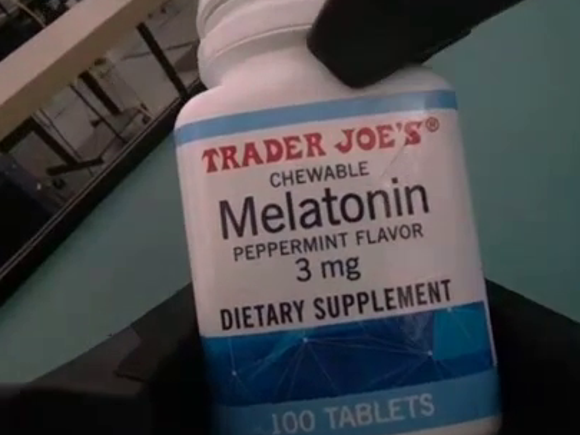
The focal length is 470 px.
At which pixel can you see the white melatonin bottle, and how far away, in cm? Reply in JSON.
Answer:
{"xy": [331, 276], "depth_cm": 7.0}

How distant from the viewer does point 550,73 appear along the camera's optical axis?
0.27m

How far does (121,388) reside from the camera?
57 millimetres

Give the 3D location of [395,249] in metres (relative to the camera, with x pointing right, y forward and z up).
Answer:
(0.016, 0.071, -0.005)

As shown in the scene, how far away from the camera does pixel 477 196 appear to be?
0.23 m

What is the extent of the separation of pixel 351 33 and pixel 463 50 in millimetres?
299

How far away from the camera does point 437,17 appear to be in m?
0.07

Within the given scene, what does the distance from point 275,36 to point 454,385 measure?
0.06m

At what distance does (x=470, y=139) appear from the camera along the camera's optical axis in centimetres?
26.4

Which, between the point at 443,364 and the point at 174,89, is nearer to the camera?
the point at 443,364

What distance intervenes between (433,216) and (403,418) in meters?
0.03

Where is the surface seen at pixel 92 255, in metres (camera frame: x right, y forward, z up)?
(-0.166, 0.393, -0.032)

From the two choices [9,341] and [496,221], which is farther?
[9,341]

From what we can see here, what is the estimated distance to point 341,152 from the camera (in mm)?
72

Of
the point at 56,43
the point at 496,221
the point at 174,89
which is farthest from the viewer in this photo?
the point at 174,89

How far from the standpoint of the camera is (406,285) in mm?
70

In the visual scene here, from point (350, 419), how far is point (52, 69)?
22.9cm

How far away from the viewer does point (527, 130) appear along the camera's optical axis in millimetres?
247
